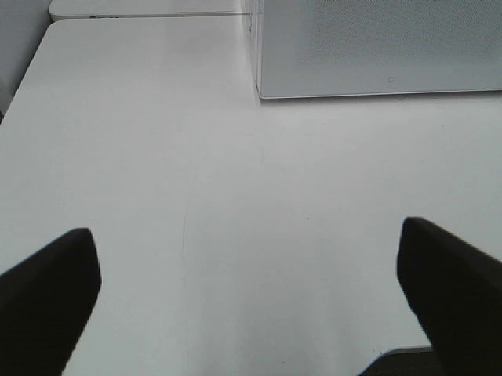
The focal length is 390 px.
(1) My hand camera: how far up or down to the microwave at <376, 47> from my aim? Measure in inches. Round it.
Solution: up by 2 inches
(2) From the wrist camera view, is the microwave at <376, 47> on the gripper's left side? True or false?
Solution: false
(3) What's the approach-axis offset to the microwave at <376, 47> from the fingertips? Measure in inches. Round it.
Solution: 16 inches
